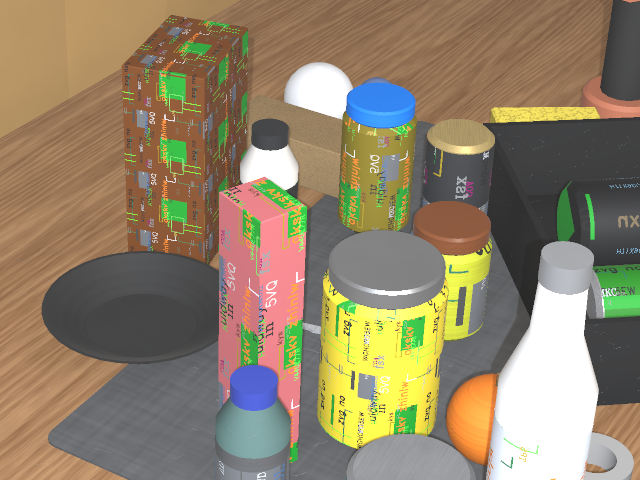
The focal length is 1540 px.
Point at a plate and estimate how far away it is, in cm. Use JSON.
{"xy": [135, 307], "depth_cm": 121.0}
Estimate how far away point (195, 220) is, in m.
1.242
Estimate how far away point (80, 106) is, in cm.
150.1
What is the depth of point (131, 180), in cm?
124.0
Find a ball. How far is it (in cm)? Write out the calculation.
Position in the image: (319, 89)
Opposite edges: (312, 110), (326, 63)
Size in pixels = sqrt((326 - 312)^2 + (110 - 63)^2) = 49 px
Real size ≈ 4.8 cm
Distance = focal length * real size / size in pixels = 1540 * 4.8 / 49 = 150.9 cm
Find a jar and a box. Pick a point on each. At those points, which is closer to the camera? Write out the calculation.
Jar: at (381, 337), depth ≈ 101.9 cm
Box: at (183, 133), depth ≈ 120.2 cm
Compare the depths: 101.9 < 120.2
Closer: jar
